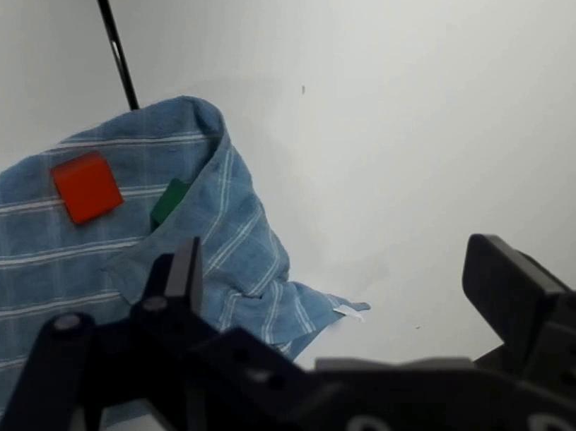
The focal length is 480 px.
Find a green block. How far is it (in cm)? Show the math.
Position in the image: (169, 202)
Endpoints: (151, 227), (182, 181)
Size in pixels = √((182 − 151)² + (227 − 181)²) = 55 px
Physical size ≈ 6.4 cm
Depth = focal length × physical size / size in pixels = 480 × 6.4 / 55 = 55.9 cm
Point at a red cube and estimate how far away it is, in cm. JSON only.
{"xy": [87, 188], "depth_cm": 46.1}
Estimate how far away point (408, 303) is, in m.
0.74
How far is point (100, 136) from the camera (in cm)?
49.6
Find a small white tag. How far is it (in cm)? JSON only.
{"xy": [350, 312], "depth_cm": 62.5}
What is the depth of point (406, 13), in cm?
61.8
